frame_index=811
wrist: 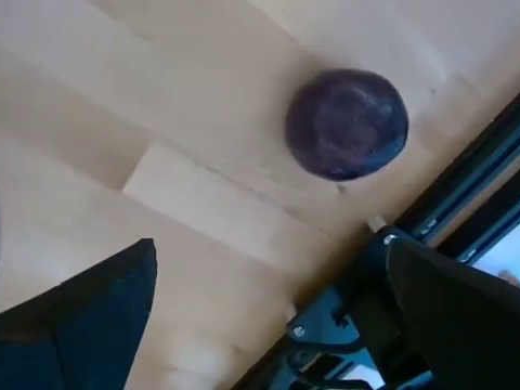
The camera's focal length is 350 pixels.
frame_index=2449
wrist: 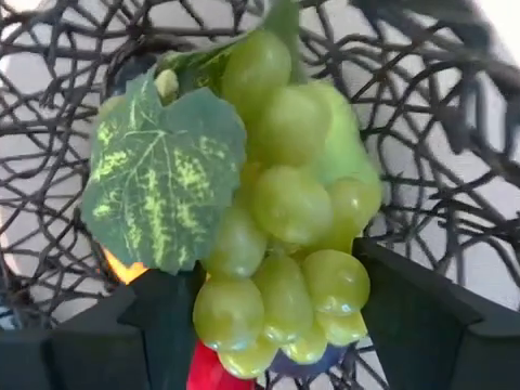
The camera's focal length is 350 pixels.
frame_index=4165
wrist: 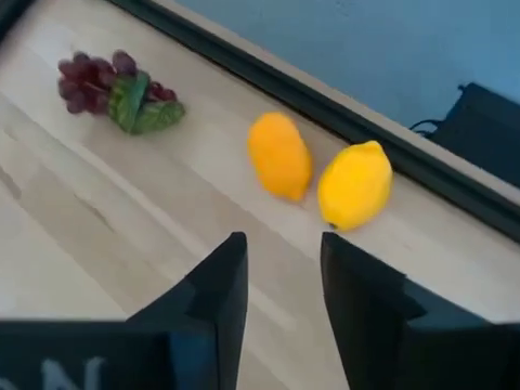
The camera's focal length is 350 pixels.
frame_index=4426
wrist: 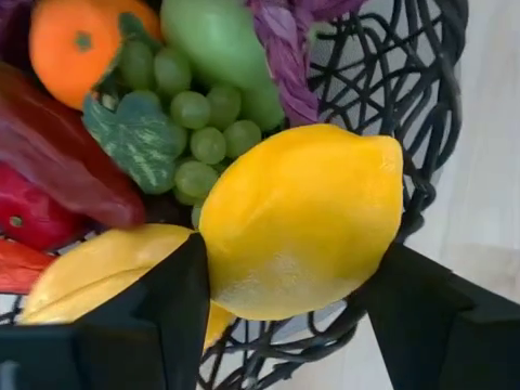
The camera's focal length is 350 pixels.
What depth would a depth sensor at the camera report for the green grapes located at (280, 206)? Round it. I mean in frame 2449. about 0.08 metres
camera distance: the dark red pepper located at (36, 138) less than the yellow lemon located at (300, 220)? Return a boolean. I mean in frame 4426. false
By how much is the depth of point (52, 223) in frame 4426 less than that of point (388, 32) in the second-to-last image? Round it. 0.98 metres
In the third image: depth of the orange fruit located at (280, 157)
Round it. about 0.28 metres
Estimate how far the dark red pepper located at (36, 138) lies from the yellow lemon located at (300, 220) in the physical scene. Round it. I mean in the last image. about 0.15 metres
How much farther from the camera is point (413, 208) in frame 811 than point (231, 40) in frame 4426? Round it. 0.09 metres
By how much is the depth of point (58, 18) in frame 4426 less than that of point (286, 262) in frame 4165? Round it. 0.13 metres
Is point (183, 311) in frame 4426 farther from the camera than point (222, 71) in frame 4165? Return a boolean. false
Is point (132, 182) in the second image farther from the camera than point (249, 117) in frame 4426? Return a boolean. false
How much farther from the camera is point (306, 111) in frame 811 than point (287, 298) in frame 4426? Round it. 0.10 metres
